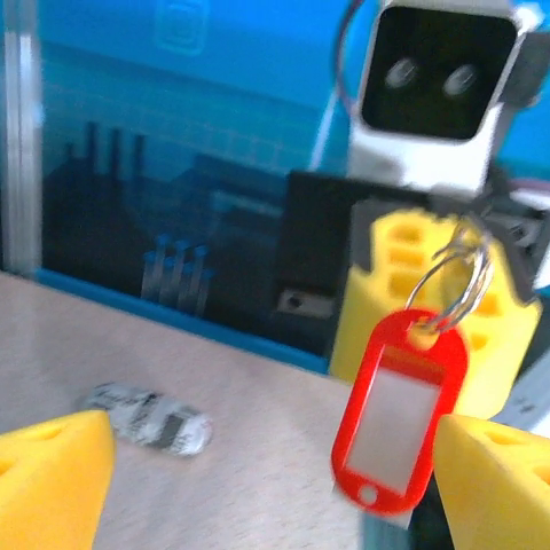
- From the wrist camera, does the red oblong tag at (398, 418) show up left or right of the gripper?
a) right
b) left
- a)
